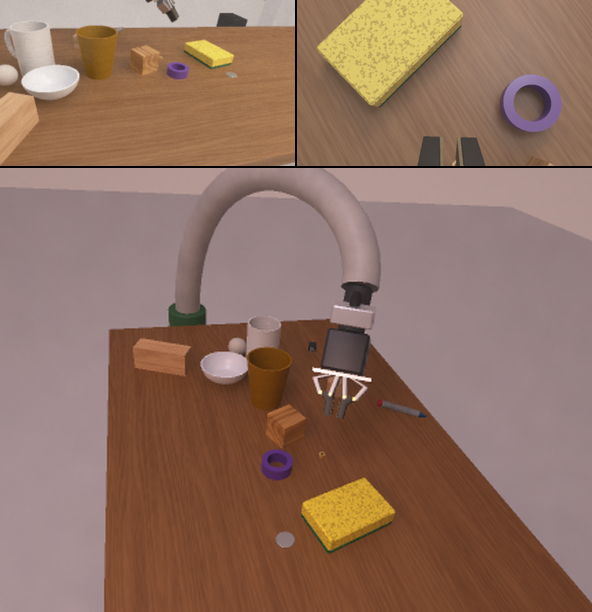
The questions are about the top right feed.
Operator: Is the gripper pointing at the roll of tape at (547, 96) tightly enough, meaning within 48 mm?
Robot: No.
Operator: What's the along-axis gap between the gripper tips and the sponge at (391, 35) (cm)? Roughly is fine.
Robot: 12 cm.
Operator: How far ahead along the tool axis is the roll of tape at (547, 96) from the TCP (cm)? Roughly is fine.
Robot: 9 cm.
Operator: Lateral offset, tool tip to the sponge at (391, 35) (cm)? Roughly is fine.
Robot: Left 5 cm.
